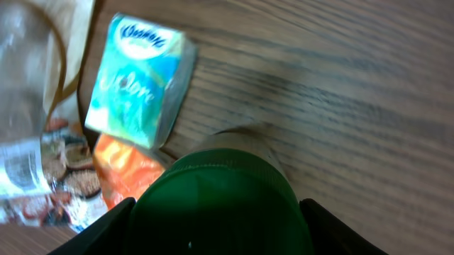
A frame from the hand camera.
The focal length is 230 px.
Relative to the gripper's fingertips, what are the x, y and z of the packet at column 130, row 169? Camera axes x right, y down, z forward; units millimetres.

(-60, -7, 51)

Give the teal wipes pack's location relative to the fingertip point as (x, y, z) in millimetres; axes follow the camera with x right, y down, z forward.

(-44, -75, 39)

